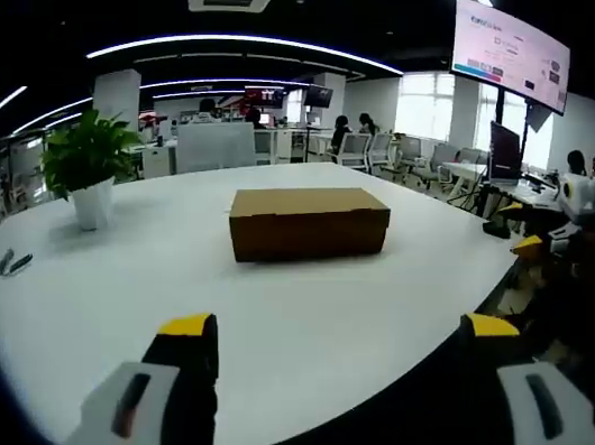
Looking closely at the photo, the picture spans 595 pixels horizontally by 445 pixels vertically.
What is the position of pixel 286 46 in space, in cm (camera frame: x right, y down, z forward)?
(-38.2, -372.2, 402.6)

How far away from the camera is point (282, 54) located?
14.756 ft

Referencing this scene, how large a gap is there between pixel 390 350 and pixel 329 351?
0.245 feet

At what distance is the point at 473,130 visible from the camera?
369.1cm

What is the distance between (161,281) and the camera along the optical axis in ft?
1.158

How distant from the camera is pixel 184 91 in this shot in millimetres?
5095

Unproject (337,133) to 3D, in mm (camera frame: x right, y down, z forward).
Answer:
(548, -1273, 3193)

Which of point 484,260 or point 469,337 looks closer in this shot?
point 469,337

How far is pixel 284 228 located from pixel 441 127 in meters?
5.555

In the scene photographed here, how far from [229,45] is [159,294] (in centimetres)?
539.5

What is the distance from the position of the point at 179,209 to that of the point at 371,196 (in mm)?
541

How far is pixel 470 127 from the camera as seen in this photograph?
12.164 feet

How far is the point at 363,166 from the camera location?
129.85 inches

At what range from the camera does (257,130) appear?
104.36 inches

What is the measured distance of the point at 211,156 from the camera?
1.213m

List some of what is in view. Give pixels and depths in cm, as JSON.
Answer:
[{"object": "closed shoe box", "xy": [309, 223], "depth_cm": 41.3}]

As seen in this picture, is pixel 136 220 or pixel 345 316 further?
pixel 136 220

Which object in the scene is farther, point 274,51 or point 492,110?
point 274,51
